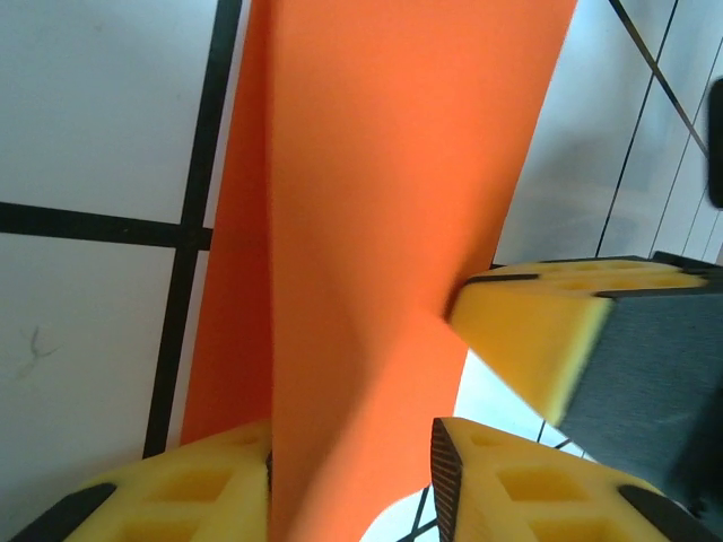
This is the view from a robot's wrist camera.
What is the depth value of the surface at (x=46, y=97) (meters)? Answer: 0.056 meters.
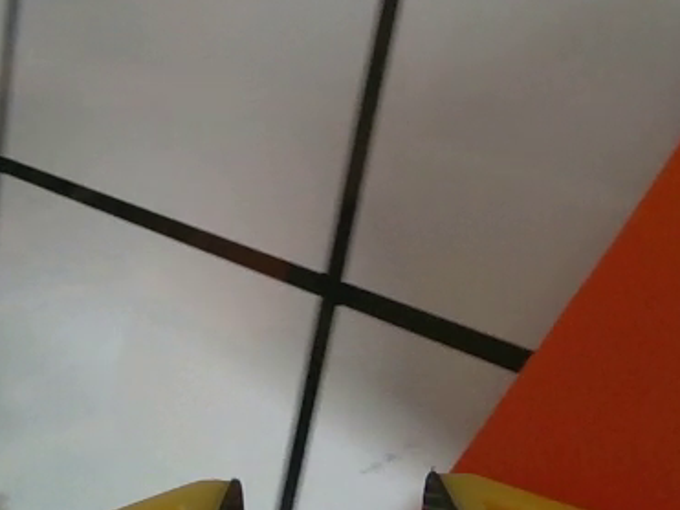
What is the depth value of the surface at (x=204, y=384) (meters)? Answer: 0.138 meters.
